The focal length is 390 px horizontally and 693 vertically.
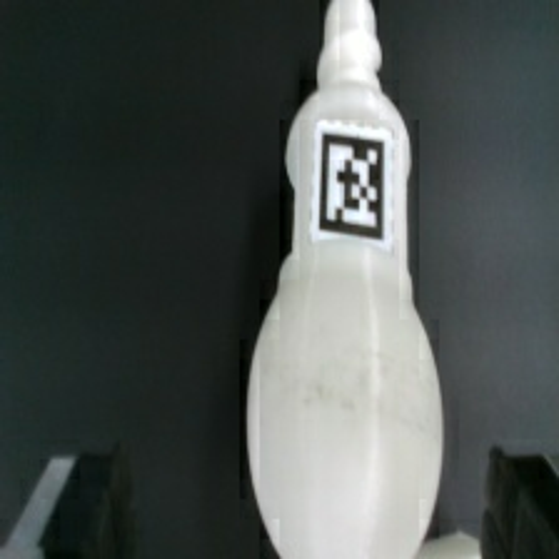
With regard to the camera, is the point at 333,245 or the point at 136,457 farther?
the point at 136,457

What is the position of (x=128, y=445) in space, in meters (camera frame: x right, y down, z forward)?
(-0.060, 0.037, 0.154)

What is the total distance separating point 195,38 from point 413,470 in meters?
0.14

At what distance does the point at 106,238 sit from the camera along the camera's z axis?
0.17m

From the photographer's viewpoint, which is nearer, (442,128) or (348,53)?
(348,53)

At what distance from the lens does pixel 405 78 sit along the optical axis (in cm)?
17.6

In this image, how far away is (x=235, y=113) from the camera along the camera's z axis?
0.573 feet

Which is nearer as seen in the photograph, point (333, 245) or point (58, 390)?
point (333, 245)

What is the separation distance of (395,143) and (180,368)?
95 mm

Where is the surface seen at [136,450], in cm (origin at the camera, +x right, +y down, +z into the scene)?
(-5.7, 3.8, 15.4)

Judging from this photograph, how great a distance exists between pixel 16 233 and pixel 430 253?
0.17 meters

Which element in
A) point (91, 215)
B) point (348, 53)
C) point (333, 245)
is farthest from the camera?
point (91, 215)

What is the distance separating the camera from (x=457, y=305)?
161 millimetres

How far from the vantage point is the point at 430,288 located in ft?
0.53

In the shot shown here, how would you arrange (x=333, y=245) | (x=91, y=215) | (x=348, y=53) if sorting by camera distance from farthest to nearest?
(x=91, y=215) > (x=348, y=53) > (x=333, y=245)

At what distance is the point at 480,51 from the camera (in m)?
0.18

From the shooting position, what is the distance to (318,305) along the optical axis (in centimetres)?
10.7

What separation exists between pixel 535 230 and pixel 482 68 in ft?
0.15

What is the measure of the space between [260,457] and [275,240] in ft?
0.22

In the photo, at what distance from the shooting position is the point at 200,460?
0.502 ft

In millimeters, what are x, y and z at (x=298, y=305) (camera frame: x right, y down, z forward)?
(4, 5, 110)

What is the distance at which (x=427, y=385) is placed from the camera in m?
0.11
